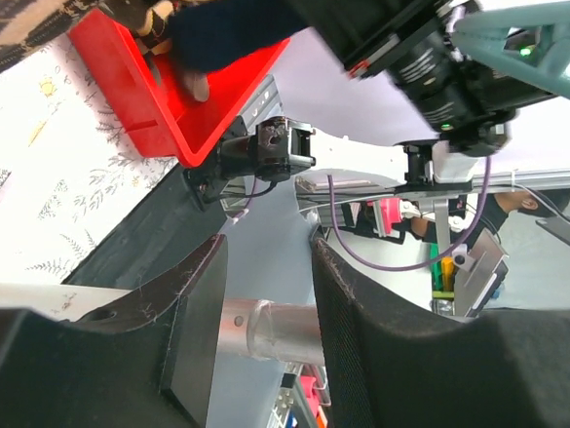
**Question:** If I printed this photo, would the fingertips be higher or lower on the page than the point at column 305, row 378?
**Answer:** In the photo, the fingertips appear higher than the point at column 305, row 378.

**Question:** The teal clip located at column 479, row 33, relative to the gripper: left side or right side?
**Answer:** Right.

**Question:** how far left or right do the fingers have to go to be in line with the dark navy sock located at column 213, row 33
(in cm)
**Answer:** I'd say 6.2 centimeters left.

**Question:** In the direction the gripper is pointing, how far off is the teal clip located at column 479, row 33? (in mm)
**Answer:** Something like 191 millimeters.

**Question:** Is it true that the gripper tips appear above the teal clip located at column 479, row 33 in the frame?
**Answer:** No.

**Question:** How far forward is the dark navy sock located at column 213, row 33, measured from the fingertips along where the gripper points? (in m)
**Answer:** Approx. 0.319 meters.

